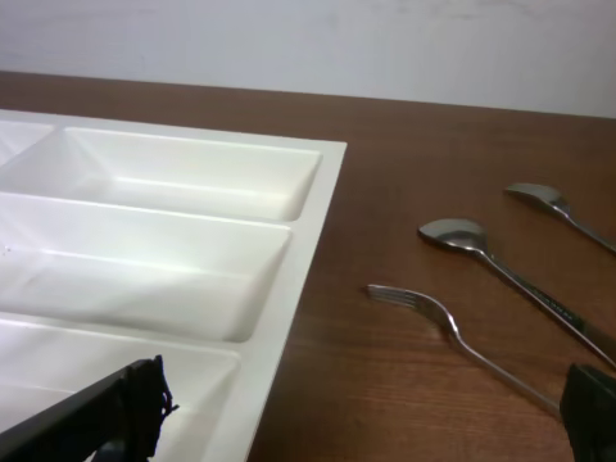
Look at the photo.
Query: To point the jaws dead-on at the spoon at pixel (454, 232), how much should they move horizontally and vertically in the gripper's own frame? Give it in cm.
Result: Right 7.9 centimetres, then down 7.9 centimetres
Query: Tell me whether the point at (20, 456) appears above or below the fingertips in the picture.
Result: Below
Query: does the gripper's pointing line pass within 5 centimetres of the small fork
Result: Nope
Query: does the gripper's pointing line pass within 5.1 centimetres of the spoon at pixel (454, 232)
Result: Nope
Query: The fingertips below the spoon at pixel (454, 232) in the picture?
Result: Yep
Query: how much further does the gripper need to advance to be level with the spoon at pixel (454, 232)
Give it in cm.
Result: 25.1 centimetres
